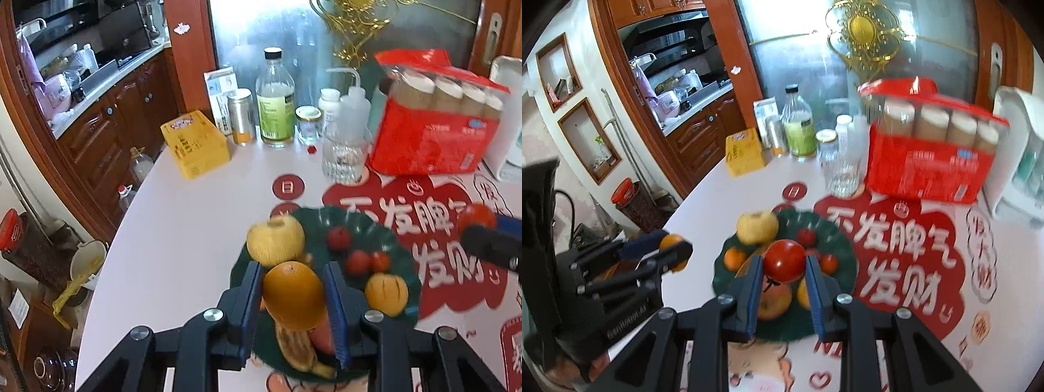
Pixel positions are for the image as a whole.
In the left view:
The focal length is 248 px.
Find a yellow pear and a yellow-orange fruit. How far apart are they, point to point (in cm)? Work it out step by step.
Yellow pear: at (276, 240), depth: about 28.3 cm
Yellow-orange fruit: at (386, 293), depth: about 24.8 cm
Difference across the image: about 13.6 cm
Depth difference = 28.3 - 24.8 = 3.5 cm
Distance = sqrt(difference across the image^2 + depth difference^2) = sqrt(13.6^2 + 3.5^2) = 14.0 cm
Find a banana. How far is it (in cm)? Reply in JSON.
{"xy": [297, 348], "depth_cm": 22.9}
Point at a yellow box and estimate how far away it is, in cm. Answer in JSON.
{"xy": [197, 143], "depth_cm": 44.1}
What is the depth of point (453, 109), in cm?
32.7
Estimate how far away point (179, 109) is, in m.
1.901
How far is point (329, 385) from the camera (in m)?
0.228
